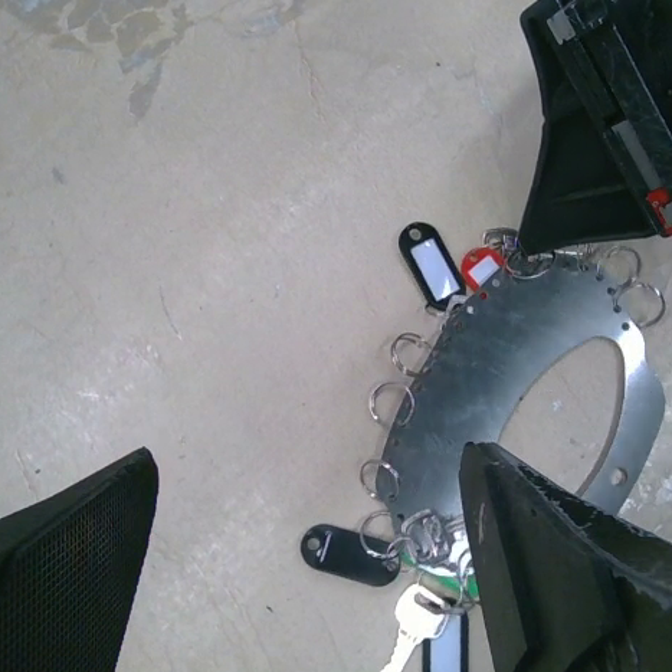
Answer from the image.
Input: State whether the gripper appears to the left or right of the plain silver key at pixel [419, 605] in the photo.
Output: left
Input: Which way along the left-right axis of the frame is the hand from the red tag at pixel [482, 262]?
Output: left
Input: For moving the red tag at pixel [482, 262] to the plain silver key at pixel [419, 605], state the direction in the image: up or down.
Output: down
